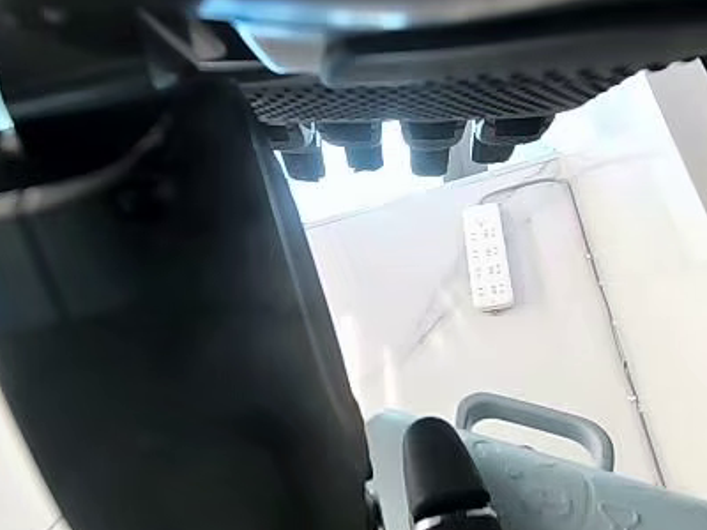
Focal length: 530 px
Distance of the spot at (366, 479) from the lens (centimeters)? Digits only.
8.5
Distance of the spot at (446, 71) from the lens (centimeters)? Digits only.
6.4
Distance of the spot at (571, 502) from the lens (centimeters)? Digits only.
13.7
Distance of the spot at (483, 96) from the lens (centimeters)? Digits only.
8.1
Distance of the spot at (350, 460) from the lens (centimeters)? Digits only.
7.7
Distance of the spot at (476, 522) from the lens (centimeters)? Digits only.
11.1
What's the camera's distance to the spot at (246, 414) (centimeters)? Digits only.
6.2
